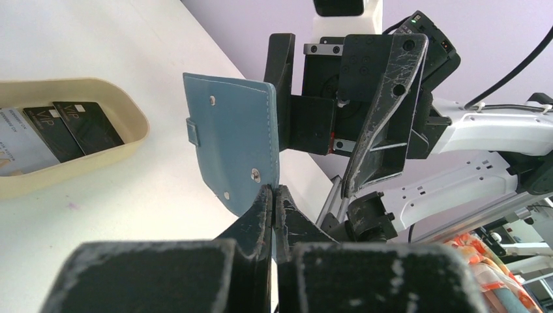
The range from the camera to the spot at 362,169 is 17cm.
The estimated distance from the spot at 106,285 to the spot at 122,187 is 35cm.
The depth of the spot at 510,245 is 109cm.
The segment joining the spot at 486,202 and the spot at 461,38 has a length of 43cm.
The distance separating the spot at 248,170 and the spot at 510,245 is roughly 136cm.
Between the spot at 486,202 and the spot at 248,170, the object deeper in the scene is the spot at 486,202.
The depth of the spot at 106,285 is 3cm.
The distance between the lens and the spot at 461,38 is 63cm.
